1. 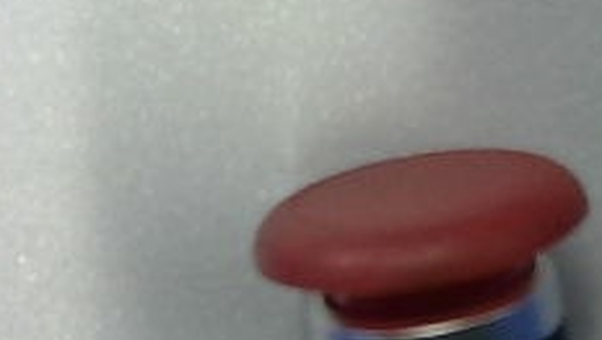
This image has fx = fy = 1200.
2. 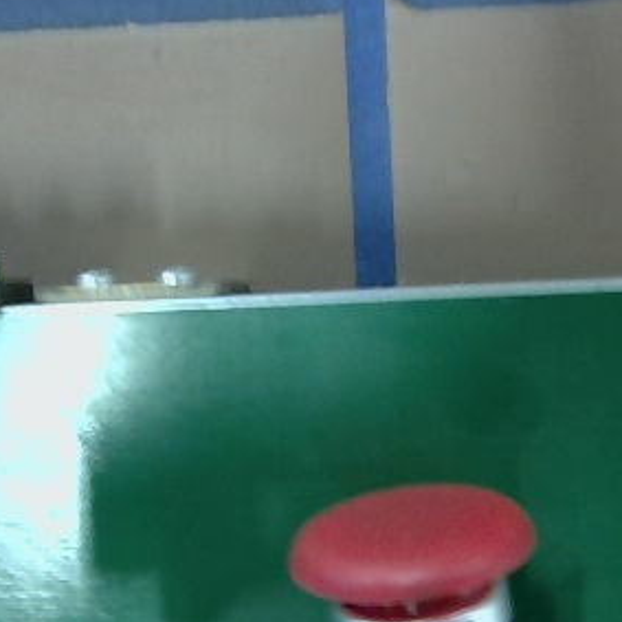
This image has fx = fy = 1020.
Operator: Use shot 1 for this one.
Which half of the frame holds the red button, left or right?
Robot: right
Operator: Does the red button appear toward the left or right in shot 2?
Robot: right
